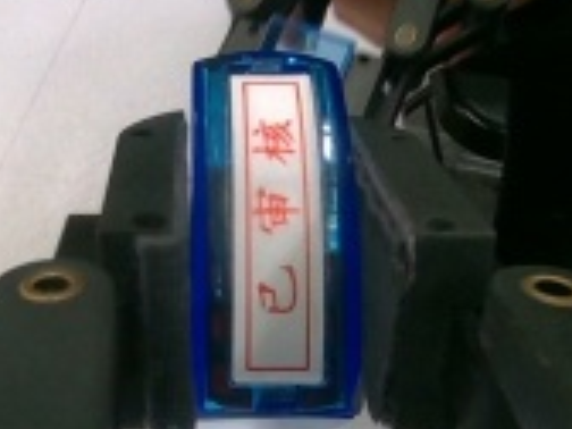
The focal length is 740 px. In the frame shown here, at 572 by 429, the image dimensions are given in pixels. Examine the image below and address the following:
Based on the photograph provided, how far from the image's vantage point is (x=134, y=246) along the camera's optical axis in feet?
0.276

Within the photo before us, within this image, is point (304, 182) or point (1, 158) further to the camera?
point (1, 158)

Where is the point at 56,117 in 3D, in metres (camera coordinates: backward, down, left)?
(-0.370, -0.049, 0.118)

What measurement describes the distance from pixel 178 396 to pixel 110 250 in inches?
0.84

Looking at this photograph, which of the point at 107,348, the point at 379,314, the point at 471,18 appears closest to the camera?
the point at 107,348

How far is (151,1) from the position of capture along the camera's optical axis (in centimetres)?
46.1

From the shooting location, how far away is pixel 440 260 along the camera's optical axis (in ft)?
0.281

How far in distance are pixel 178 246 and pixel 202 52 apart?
36.3 cm

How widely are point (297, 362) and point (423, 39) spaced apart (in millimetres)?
102

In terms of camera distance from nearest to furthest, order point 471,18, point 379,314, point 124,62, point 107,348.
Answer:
1. point 107,348
2. point 379,314
3. point 471,18
4. point 124,62

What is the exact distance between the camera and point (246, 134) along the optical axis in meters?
0.105

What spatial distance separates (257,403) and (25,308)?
0.038 meters

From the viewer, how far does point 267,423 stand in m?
0.104

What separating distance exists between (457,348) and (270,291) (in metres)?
0.026

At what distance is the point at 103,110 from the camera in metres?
0.381

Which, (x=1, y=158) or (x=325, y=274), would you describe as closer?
(x=325, y=274)

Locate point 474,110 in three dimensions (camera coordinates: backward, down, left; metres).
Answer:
(-0.866, -0.116, -0.210)

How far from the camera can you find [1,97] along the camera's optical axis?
14.66 inches

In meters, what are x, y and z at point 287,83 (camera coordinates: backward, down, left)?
(-0.109, -0.019, 0.000)

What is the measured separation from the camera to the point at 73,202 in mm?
331

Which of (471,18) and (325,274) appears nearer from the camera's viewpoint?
(325,274)

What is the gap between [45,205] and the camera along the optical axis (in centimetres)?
32.7
